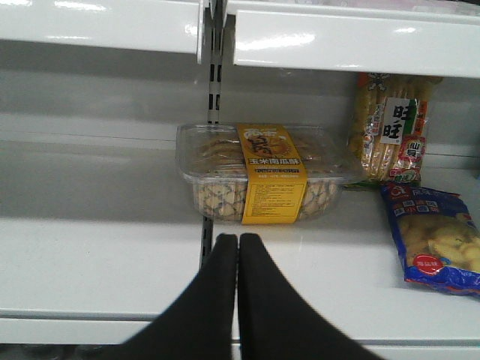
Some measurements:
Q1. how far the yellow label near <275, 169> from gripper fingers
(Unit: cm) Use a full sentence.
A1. The yellow label near <275, 169> sits 33.6 cm from the gripper's fingertips.

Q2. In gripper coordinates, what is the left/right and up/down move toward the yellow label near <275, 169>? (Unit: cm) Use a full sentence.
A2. To line the gripper up with the yellow label near <275, 169> in its own frame, it should move 4.6 cm to the right and 9.2 cm down.

